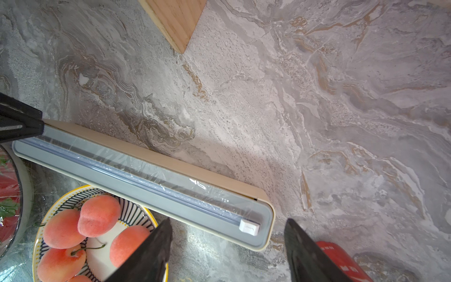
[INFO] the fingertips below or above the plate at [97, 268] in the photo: above
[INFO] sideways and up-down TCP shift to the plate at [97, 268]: 20 cm left, 20 cm down
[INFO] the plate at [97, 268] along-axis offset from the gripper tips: 7 cm
